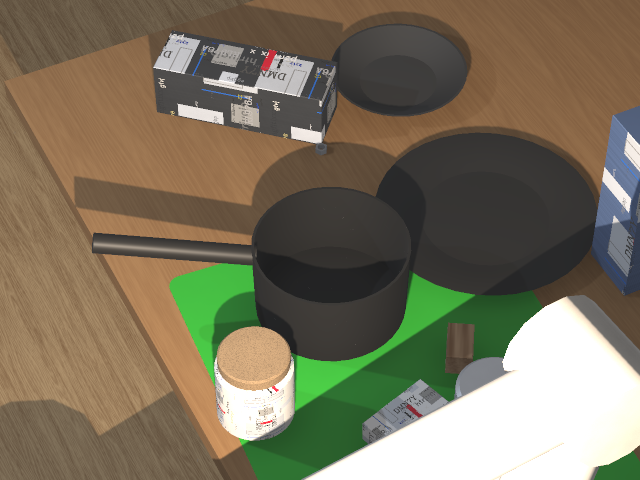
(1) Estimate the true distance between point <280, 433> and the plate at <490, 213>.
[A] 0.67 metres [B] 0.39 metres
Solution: B
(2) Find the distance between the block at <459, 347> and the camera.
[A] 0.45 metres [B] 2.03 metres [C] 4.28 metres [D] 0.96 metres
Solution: B
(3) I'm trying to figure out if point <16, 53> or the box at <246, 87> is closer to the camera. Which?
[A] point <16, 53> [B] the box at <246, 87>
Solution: B
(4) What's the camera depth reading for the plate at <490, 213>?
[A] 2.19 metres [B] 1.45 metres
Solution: A
